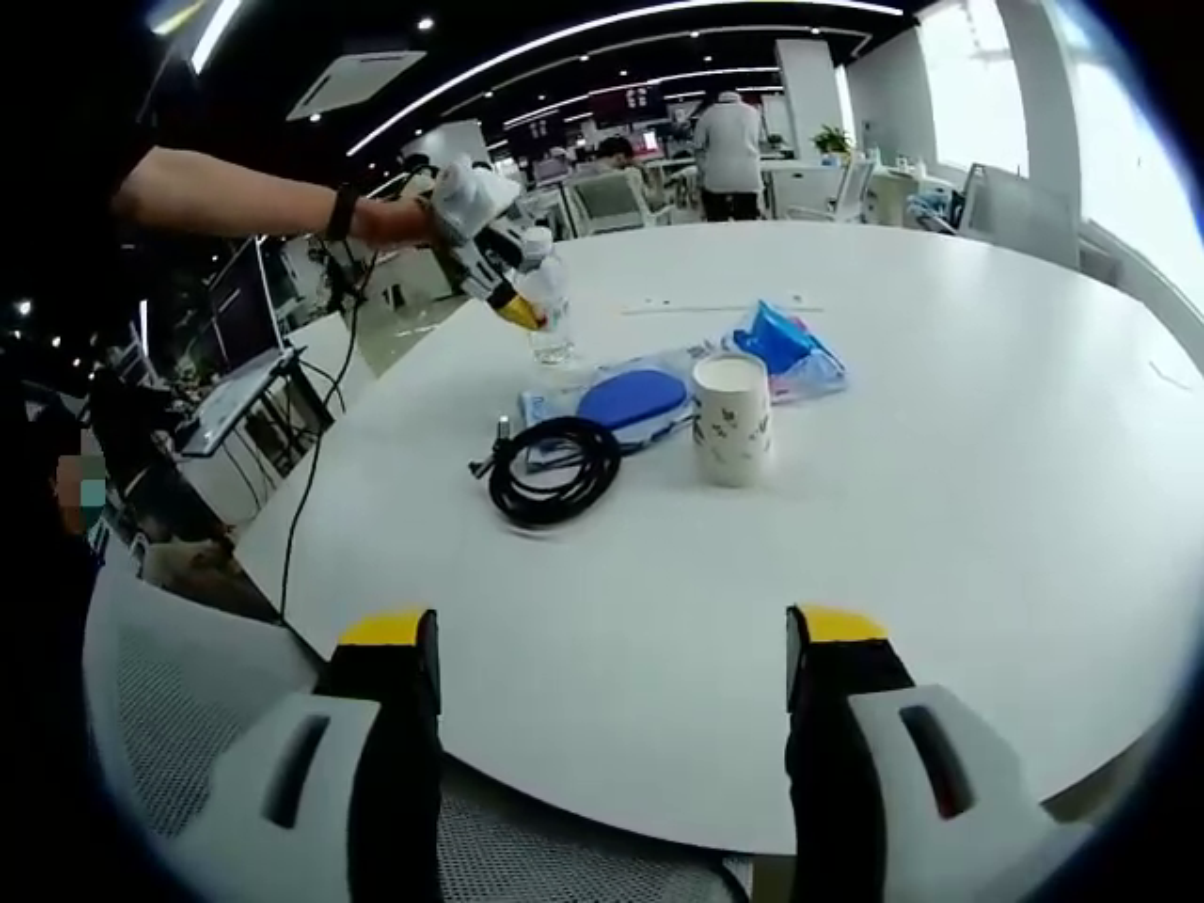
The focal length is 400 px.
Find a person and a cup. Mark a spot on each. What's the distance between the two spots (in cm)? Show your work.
Person: pixel (728, 147), depth ≈ 180.0 cm
Cup: pixel (728, 418), depth ≈ 25.9 cm
Offset across the image ≈ 186.0 cm
Depth offset = 180.0 - 25.9 = 154.1 cm
Distance = √(offset across the image² + depth offset²) = √(186.0² + 154.1²) = 241.5 cm
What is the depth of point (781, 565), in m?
0.227
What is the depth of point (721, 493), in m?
0.284
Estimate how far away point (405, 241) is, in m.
0.328
